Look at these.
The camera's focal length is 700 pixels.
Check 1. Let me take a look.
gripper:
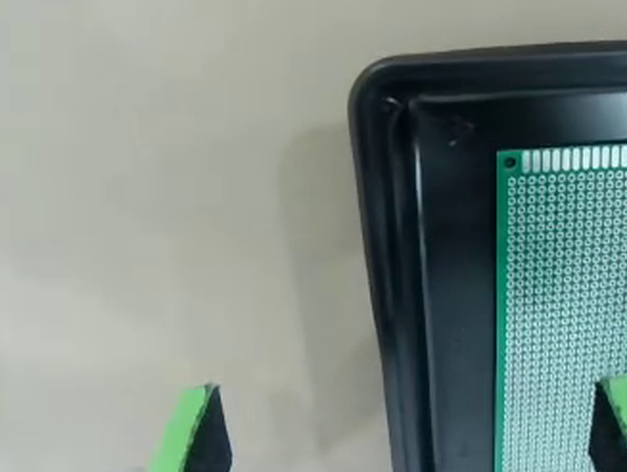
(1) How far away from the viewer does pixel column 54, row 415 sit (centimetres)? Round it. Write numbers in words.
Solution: twenty centimetres
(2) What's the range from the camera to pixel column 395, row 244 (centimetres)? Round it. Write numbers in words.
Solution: fourteen centimetres
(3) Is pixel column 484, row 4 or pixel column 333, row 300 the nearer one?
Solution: pixel column 484, row 4
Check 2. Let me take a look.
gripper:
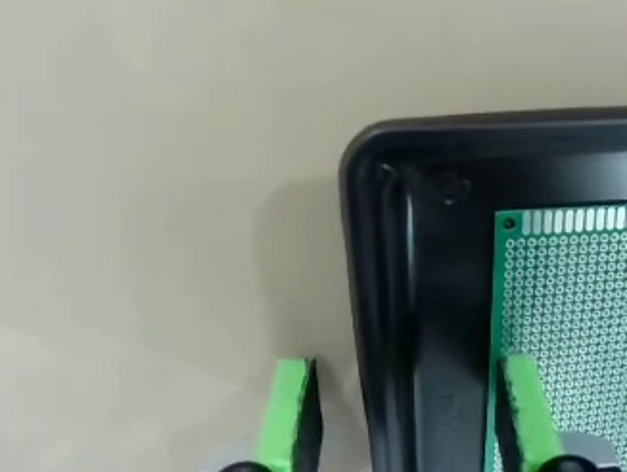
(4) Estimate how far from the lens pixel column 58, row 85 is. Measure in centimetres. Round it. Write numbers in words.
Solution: fourteen centimetres
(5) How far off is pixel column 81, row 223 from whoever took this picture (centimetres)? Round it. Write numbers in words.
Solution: fifteen centimetres
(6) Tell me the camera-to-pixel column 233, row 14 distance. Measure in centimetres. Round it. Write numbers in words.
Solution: thirteen centimetres
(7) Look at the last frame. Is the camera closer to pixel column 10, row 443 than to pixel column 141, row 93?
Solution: no
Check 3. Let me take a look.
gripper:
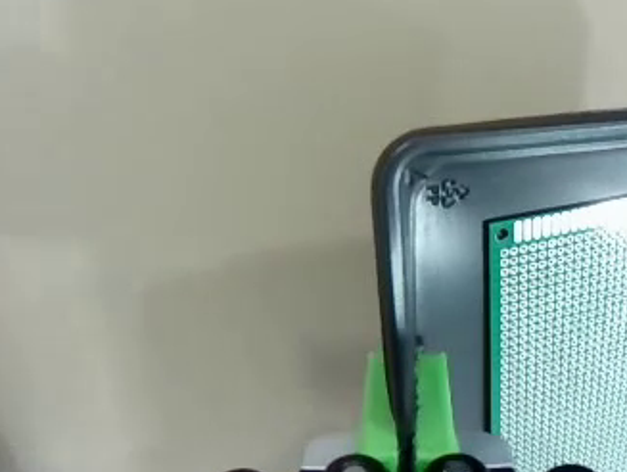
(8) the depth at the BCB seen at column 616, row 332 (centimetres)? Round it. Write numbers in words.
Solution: sixteen centimetres
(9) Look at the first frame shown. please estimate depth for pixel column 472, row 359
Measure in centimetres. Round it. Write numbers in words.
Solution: eighteen centimetres
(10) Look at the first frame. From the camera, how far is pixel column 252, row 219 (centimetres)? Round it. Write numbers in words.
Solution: seventeen centimetres
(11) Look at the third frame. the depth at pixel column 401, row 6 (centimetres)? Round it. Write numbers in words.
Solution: eighteen centimetres
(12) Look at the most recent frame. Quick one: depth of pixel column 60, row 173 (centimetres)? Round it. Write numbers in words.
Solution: nineteen centimetres
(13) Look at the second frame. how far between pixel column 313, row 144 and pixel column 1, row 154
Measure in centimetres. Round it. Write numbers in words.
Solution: seven centimetres
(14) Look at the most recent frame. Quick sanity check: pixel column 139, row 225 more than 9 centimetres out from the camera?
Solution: yes
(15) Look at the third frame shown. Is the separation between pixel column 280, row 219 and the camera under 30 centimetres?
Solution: yes
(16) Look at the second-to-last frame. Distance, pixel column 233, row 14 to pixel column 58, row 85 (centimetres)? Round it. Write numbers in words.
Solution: four centimetres
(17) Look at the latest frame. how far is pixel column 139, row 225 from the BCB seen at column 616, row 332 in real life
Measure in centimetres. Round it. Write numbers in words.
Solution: fourteen centimetres
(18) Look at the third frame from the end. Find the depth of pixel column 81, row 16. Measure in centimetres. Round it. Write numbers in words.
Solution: fifteen centimetres
